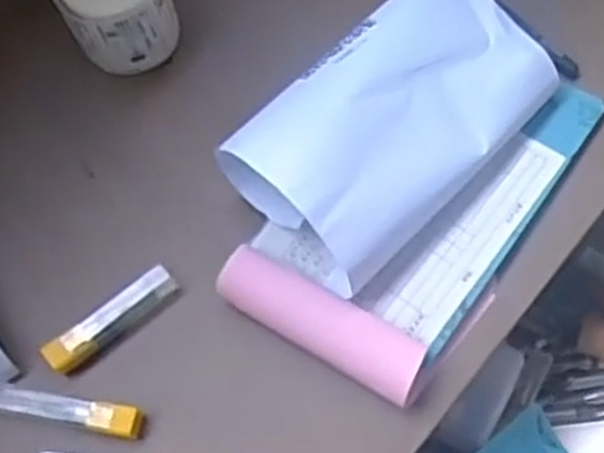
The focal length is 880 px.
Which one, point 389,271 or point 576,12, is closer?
point 389,271

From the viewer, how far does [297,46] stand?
2.105 feet

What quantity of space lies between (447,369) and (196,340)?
0.160 metres

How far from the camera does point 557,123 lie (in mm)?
589

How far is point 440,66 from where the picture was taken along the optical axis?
562 mm

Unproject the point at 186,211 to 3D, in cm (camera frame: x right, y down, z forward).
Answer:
(-7.7, -1.0, 61.3)

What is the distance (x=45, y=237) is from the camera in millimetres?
599

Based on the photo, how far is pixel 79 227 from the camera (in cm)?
60.5

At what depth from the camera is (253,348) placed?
1.845 ft

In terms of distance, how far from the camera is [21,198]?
0.610 meters

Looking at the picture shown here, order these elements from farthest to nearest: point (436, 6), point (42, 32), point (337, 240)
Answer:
point (42, 32), point (436, 6), point (337, 240)

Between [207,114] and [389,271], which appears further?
[207,114]

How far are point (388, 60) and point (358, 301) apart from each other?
153mm

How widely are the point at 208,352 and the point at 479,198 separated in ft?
0.654

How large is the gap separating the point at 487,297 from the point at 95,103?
298mm

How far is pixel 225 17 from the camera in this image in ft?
2.119

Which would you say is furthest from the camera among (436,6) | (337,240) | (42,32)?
(42,32)

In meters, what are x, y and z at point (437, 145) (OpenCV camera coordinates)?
(0.085, -0.051, 0.549)

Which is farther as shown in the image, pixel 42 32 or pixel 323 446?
pixel 42 32

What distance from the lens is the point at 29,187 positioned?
61.4 centimetres

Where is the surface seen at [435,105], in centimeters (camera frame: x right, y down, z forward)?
(8.4, -7.6, 55.3)

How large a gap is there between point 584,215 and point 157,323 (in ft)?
0.939

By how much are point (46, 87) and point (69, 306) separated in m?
0.154
